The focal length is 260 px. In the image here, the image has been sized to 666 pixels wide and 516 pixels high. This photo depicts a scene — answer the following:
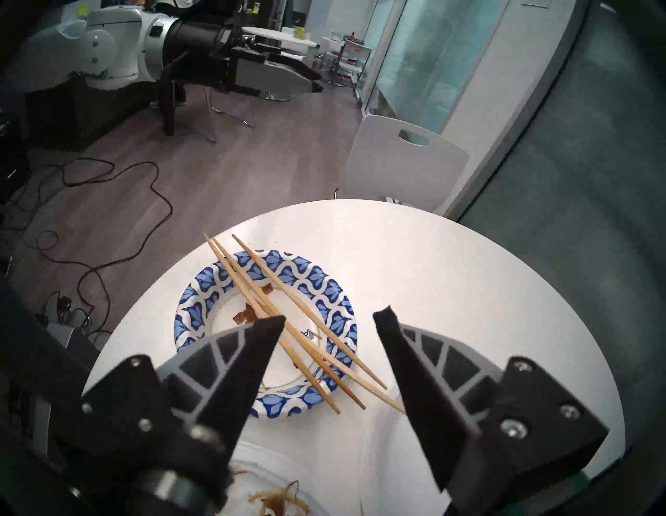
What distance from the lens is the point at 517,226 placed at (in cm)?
86.4

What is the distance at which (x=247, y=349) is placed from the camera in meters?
0.088

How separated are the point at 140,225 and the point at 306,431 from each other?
56.92 inches

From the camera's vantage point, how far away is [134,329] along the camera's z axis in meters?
0.237

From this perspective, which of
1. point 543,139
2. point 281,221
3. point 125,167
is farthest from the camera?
point 125,167

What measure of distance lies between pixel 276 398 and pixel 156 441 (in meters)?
0.176

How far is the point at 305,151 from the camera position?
2.313 m

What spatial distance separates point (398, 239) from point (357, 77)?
512.3 cm

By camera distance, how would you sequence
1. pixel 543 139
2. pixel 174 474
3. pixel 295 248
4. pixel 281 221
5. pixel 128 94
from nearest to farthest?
pixel 174 474 → pixel 295 248 → pixel 281 221 → pixel 543 139 → pixel 128 94

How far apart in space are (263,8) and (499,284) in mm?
4438

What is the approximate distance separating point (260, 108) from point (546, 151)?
2848 mm

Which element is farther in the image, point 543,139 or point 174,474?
point 543,139

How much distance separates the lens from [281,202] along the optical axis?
1700mm

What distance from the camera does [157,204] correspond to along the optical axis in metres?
1.374

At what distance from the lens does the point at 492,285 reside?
463mm

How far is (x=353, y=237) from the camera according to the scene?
440mm

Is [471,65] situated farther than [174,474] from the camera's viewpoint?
Yes

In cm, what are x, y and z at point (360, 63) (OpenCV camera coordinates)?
(53.8, -324.4, 405.6)

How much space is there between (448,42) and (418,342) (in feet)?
7.261

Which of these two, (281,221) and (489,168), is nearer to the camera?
(281,221)

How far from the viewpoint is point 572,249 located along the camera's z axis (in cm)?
64.0

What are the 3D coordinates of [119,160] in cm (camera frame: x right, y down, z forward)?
(-146.0, -63.0, 153.5)

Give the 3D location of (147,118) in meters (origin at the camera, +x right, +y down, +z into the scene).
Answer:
(-1.642, -1.194, 1.998)
